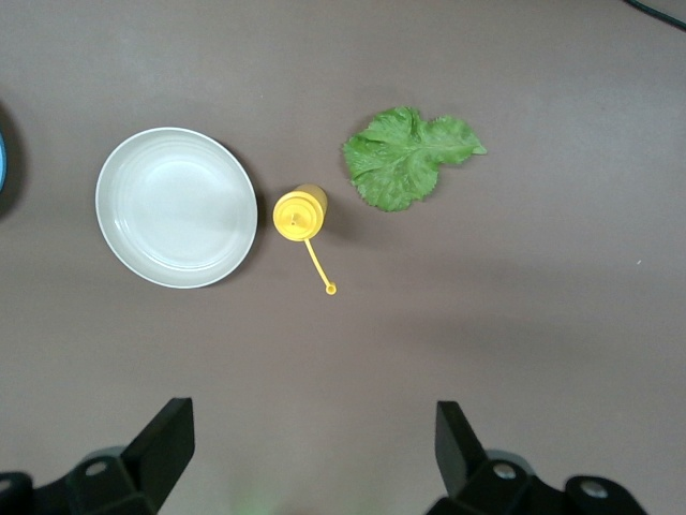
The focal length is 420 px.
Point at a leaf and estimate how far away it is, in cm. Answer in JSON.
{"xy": [393, 158], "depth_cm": 50.7}
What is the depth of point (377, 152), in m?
0.503
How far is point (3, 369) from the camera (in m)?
0.585
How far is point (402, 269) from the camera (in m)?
0.550
